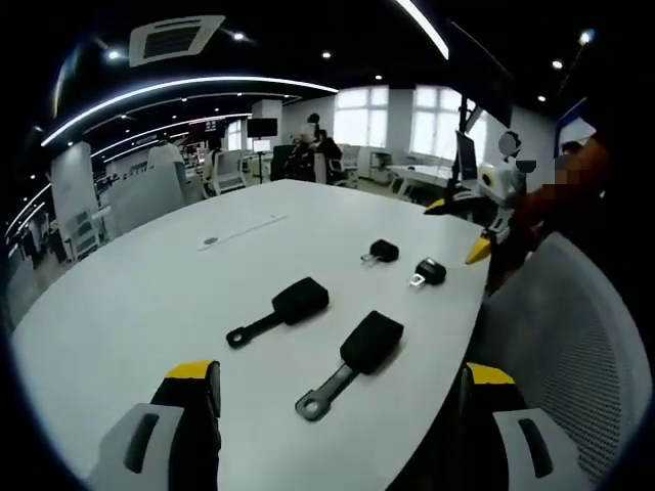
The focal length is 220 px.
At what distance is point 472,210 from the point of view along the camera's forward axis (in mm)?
331

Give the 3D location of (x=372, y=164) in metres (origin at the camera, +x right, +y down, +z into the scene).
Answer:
(0.812, -2.267, 4.661)

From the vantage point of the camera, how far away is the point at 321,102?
4.88 metres

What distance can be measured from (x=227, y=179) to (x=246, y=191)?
6.498 ft

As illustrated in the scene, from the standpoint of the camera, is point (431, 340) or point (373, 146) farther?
point (373, 146)

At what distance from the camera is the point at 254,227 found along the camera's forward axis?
1.866 ft

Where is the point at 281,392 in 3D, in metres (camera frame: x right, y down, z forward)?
(-0.060, 0.143, 0.199)

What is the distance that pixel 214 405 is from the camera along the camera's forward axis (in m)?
0.06

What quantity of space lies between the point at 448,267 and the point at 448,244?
117 mm

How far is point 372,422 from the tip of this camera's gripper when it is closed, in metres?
0.12

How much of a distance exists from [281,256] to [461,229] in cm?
53.6

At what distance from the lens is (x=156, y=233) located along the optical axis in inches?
21.84

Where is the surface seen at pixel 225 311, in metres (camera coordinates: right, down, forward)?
(-0.173, 0.078, 0.298)

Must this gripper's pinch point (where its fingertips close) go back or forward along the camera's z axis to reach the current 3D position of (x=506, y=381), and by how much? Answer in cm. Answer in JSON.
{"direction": "back", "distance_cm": 5.2}

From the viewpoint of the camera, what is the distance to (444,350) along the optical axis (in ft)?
0.81

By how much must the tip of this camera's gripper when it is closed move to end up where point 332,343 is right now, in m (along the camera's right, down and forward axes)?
(-0.010, 0.046, 0.147)

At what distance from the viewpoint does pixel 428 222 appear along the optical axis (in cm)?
63.6

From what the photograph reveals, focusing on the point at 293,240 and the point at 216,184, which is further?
the point at 216,184

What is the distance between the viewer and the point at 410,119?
3804 mm

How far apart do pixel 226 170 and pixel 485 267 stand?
301.6 centimetres

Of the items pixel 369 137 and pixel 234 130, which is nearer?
pixel 369 137

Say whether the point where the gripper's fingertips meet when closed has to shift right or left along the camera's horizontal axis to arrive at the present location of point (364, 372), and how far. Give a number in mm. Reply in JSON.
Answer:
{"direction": "right", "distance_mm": 27}

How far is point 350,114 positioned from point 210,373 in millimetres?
5879

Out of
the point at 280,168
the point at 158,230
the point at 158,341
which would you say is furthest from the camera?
the point at 280,168

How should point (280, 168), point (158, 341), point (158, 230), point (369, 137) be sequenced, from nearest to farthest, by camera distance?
1. point (158, 341)
2. point (158, 230)
3. point (280, 168)
4. point (369, 137)

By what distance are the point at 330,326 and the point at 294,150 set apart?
3205 mm

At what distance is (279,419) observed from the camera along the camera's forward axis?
0.561 ft
